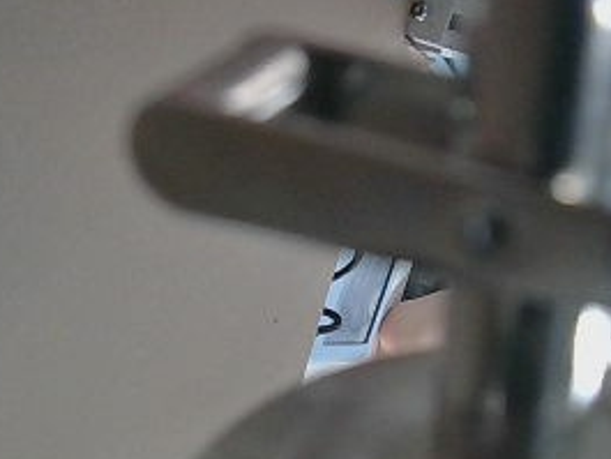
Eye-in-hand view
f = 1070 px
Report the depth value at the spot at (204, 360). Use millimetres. 482 mm
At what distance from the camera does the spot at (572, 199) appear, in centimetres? 10.4 cm
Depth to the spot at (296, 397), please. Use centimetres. 14.8 cm
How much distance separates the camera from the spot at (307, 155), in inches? 4.5 in
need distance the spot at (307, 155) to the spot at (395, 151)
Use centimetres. 0.9 cm
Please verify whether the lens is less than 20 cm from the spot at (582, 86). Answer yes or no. yes
